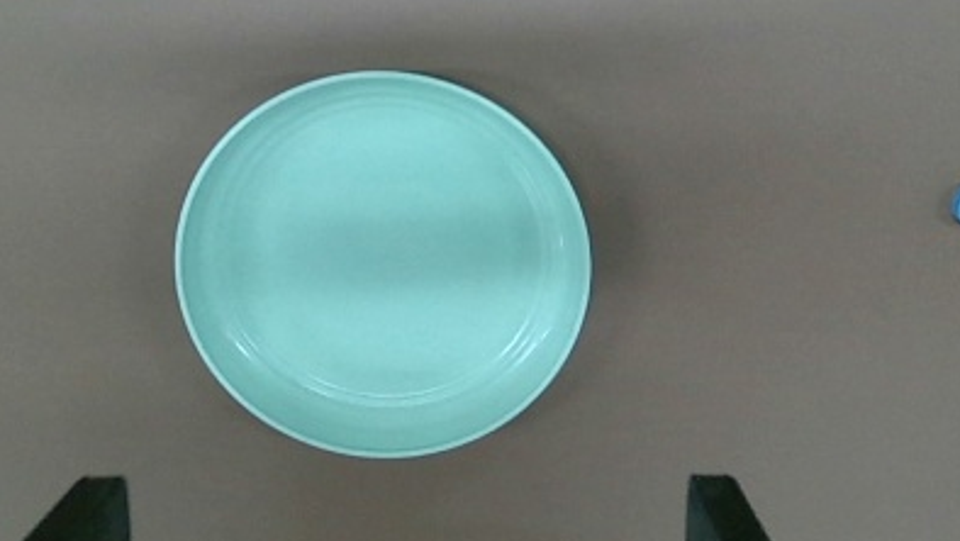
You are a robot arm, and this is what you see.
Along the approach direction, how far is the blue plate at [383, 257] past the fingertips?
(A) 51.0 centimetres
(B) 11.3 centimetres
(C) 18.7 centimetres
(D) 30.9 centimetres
(D) 30.9 centimetres
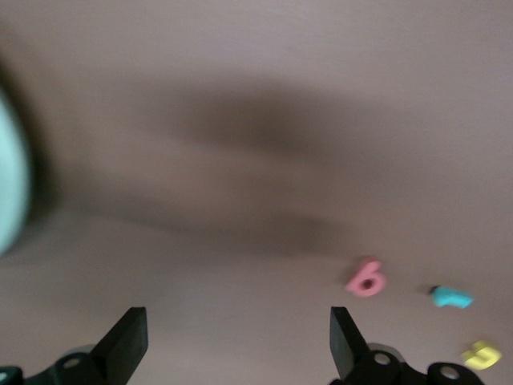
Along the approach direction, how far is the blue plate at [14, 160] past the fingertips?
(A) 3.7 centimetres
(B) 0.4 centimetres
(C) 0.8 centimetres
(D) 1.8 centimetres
(A) 3.7 centimetres
